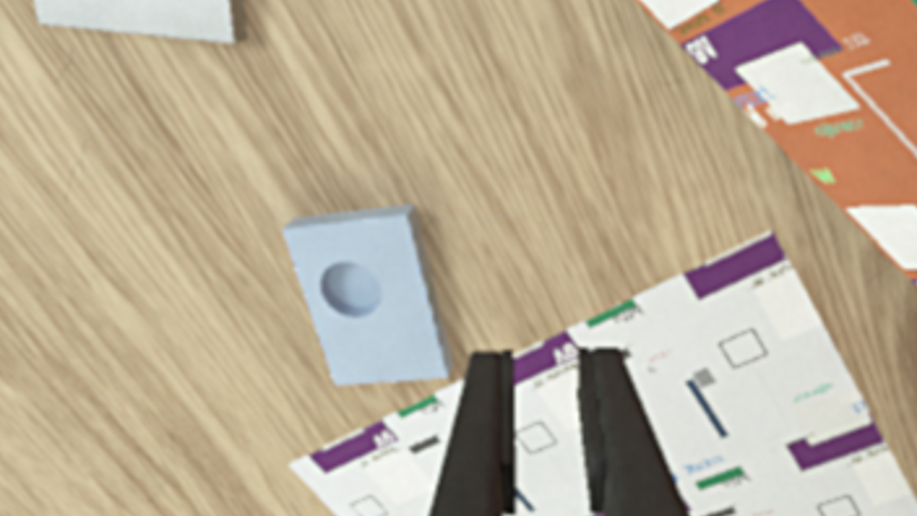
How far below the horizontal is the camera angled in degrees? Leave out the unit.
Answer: 62
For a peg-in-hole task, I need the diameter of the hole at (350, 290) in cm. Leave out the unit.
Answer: 2.2
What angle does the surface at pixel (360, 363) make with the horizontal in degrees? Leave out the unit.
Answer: 0
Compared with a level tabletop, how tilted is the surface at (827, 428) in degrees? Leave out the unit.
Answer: 0
